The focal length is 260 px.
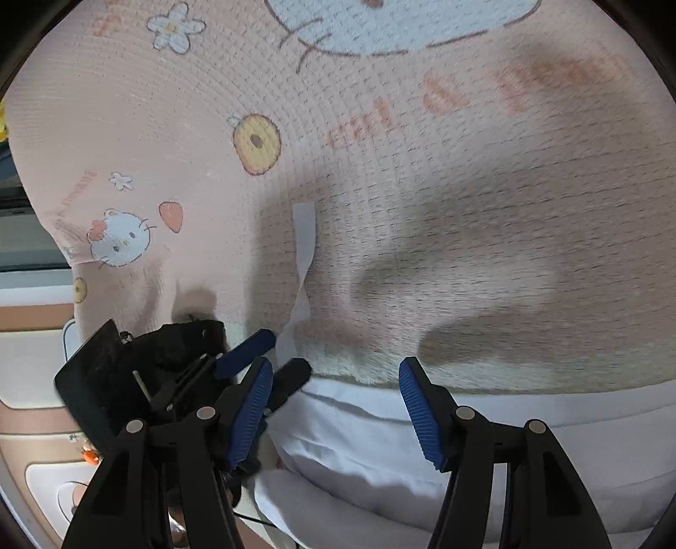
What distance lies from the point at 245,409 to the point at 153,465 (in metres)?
0.040

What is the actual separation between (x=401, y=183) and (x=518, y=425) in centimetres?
13.8

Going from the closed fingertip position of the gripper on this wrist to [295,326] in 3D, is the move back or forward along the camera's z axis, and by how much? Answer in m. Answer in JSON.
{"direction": "forward", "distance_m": 0.060}

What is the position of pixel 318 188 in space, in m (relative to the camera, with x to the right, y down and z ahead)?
(-0.014, -0.069, 0.172)

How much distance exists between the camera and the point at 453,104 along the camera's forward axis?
105mm

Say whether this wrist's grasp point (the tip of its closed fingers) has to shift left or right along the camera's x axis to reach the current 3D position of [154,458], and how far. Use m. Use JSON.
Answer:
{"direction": "left", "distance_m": 0.060}

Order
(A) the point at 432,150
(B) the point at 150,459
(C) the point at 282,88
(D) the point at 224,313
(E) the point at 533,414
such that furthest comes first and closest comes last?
(D) the point at 224,313, (C) the point at 282,88, (A) the point at 432,150, (E) the point at 533,414, (B) the point at 150,459

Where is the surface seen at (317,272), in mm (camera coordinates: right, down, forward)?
(-14, -10, 173)

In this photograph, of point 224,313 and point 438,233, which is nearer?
point 438,233

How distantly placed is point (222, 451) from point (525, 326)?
0.124m

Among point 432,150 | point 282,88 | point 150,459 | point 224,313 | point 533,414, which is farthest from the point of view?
point 224,313

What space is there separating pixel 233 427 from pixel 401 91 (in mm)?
188

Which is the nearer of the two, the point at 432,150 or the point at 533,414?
the point at 533,414

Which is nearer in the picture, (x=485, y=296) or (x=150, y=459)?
(x=150, y=459)

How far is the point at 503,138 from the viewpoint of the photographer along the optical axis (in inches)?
3.58

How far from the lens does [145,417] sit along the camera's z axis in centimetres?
12.2

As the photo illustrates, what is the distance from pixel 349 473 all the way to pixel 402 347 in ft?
0.356

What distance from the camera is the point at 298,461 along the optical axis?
192 mm

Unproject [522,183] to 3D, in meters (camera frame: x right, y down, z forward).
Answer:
(0.083, -0.047, 0.088)

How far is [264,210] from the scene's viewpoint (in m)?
0.216

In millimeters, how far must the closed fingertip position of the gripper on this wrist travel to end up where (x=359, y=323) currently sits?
30

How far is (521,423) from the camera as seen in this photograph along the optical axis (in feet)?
0.286

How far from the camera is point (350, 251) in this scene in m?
0.155

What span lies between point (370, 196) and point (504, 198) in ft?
0.247

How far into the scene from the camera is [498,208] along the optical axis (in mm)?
98

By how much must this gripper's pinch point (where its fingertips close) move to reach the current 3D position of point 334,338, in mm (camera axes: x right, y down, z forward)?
(-4, -5, 35)

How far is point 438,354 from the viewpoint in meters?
0.119
